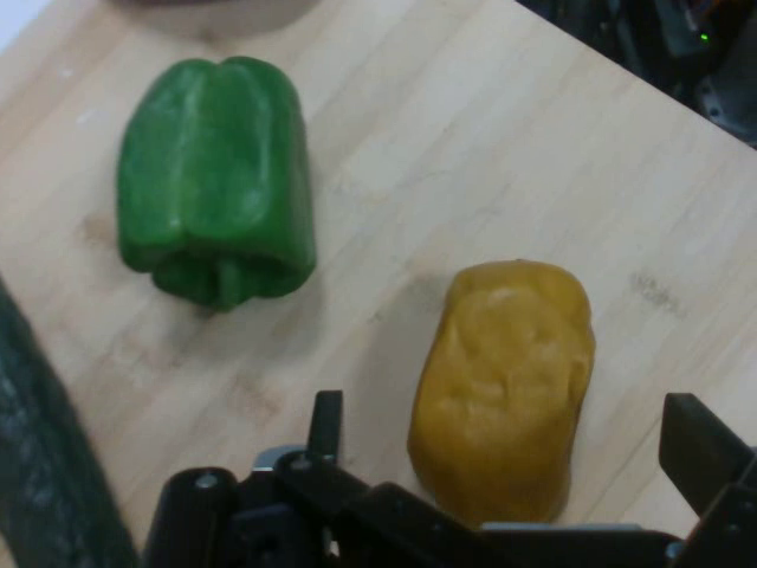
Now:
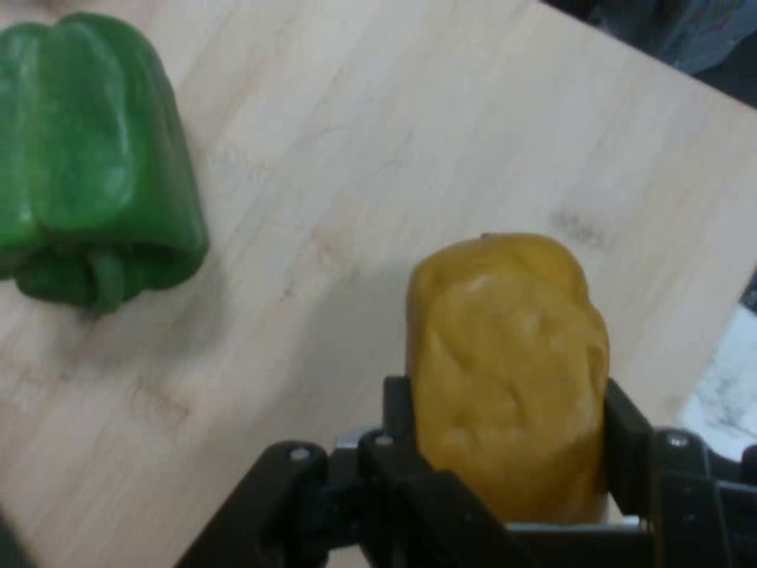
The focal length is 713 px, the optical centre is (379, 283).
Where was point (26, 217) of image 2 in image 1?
[175, 223]
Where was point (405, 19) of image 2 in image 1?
[515, 83]
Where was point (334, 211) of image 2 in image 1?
[428, 248]
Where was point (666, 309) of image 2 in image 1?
[731, 379]
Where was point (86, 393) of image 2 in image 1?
[192, 380]
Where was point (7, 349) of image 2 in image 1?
[130, 333]
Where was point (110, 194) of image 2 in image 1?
[246, 213]
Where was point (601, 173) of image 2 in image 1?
[683, 244]
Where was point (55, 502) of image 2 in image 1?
[152, 472]
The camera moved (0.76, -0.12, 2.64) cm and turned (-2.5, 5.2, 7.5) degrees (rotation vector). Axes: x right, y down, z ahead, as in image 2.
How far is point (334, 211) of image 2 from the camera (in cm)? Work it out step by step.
In image 1: (428, 248)
Lens distortion: small
With the camera's turn undone = (428, 248) rotated by (2.5, -5.2, -7.5) degrees = (356, 215)
Parallax in x = 356 - 334 = 22 px
Pixels from centre = 356 - 379 = -23 px
Depth = (focal length × move right - pixels from centre × move ahead) / parallax = (713 × 0.76 - (-23) × 2.64) / 22 = (541.88 - (-60.72)) / 22 = 602.6 / 22 = 27.4 cm
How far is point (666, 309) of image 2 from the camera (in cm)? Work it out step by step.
In image 1: (731, 379)
Lens distortion: small
With the camera's turn undone = (731, 379) rotated by (2.5, -5.2, -7.5) degrees = (660, 304)
Parallax in x = 660 - 666 = -6 px, too small to triangulate
Estimated depth ≈ 25.7 cm
